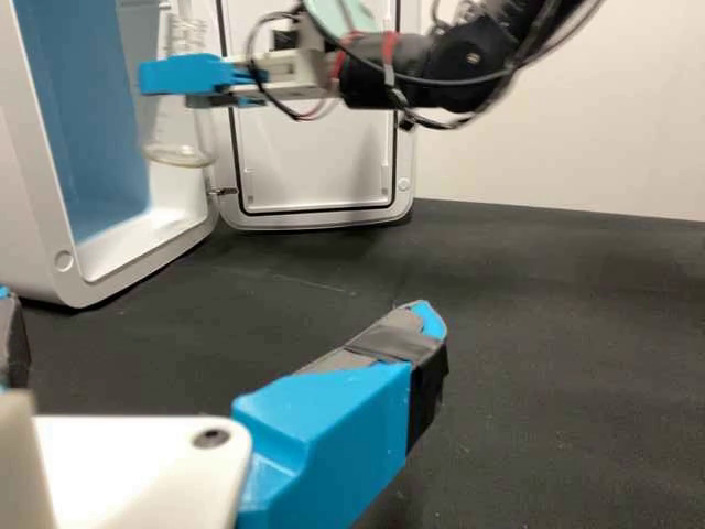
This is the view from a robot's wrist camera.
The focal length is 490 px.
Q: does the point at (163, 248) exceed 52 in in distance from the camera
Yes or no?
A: No.
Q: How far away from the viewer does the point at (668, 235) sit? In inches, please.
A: 25.8 in.
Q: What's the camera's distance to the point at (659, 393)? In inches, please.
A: 14.2 in from the camera.
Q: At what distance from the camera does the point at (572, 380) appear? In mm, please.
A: It's roughly 375 mm from the lens.
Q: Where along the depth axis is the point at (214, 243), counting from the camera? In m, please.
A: 0.645 m.
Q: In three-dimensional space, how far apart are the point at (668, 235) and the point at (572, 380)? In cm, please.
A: 39.6 cm or so.
